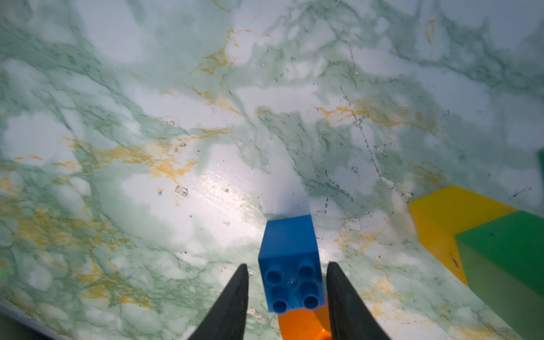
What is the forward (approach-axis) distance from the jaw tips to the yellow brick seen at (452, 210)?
1.0 inches
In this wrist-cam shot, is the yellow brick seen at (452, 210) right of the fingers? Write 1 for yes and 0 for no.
1
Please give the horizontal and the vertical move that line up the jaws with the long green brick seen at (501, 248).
right: 3.7 inches, up: 0.9 inches
